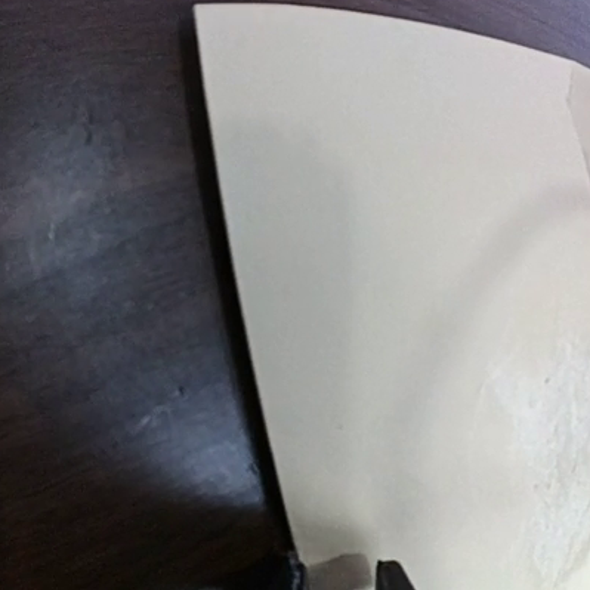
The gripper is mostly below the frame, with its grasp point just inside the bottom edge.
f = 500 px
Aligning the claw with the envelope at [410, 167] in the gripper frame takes 0.015 metres right and 0.074 metres up.
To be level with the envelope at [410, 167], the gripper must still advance 0.050 metres.
